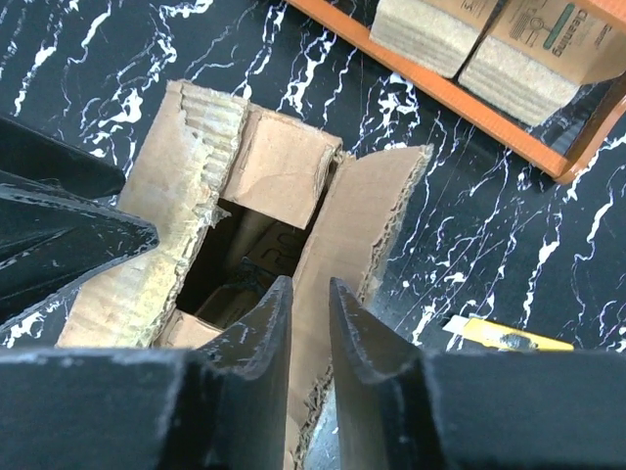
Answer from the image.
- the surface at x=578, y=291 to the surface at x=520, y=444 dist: 0.456 m
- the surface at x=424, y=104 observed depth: 0.426 m
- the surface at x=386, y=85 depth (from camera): 0.429 m
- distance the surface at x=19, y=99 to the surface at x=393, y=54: 0.426 m
